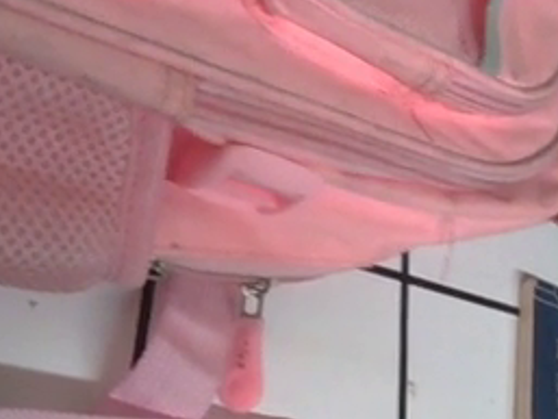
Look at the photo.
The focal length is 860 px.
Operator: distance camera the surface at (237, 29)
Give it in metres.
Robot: 0.238 metres
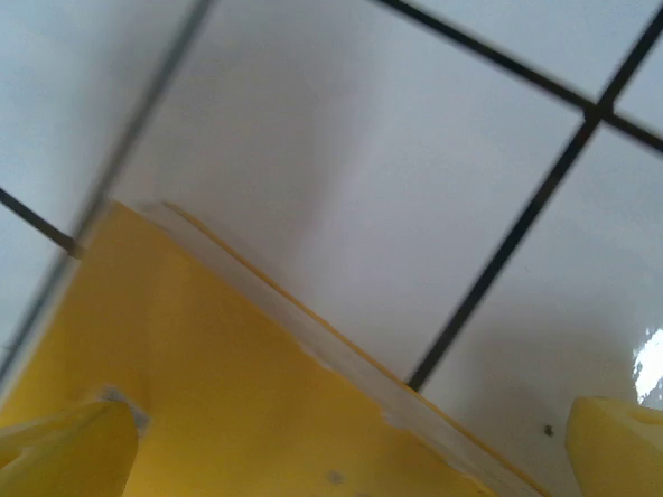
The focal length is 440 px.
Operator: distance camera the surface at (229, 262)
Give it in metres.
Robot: 0.112 metres
